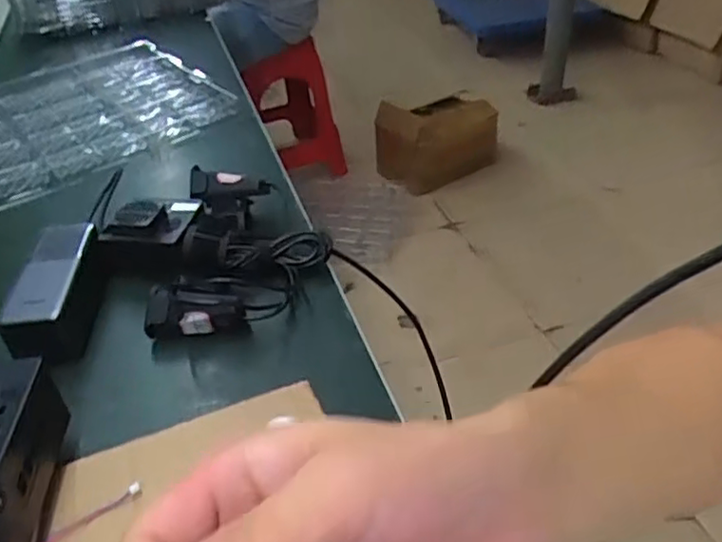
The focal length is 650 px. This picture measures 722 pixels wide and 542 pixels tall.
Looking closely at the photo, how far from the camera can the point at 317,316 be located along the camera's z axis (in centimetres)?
53.8

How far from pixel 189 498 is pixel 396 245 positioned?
5.581 ft

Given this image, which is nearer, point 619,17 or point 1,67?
point 1,67

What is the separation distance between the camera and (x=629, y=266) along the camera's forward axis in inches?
81.04

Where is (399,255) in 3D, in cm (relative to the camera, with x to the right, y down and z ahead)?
(11.0, -4.5, 187.9)

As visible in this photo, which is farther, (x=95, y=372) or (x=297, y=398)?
(x=95, y=372)

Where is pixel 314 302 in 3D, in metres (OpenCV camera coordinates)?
(-0.039, 0.027, 0.555)

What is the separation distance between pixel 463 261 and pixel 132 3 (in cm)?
114.6

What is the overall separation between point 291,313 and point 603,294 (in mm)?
1656

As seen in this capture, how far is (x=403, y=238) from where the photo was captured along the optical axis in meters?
1.893

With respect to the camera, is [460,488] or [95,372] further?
[95,372]

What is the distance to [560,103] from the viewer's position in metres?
2.409

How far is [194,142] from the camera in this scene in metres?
0.816

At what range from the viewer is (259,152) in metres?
0.804

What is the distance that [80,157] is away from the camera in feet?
2.556

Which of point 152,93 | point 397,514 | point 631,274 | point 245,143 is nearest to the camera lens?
point 397,514

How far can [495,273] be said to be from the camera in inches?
77.57

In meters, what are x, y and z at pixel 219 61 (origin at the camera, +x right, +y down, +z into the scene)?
(-0.258, -0.383, 1.183)

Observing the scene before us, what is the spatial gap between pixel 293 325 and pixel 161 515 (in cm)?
36.5

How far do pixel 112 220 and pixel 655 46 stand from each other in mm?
2517

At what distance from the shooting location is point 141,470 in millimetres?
423

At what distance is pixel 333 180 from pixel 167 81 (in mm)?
1257

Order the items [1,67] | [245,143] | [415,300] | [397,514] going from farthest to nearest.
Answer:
1. [415,300]
2. [1,67]
3. [245,143]
4. [397,514]
